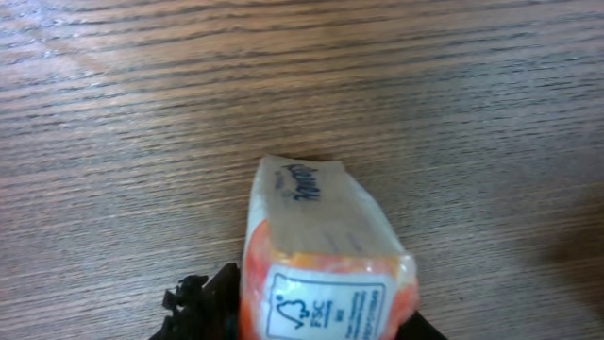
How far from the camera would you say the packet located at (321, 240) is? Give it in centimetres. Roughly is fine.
Somewhere near 6 cm.
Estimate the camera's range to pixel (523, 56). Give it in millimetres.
The camera is 93 mm from pixel (523, 56).
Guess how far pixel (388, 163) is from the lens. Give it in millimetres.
About 99 mm from the camera.
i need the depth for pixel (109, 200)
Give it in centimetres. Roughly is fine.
The camera is 9 cm from pixel (109, 200).
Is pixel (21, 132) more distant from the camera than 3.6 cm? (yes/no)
Yes.
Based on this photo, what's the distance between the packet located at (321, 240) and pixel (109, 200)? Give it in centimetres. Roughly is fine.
It's about 7 cm.
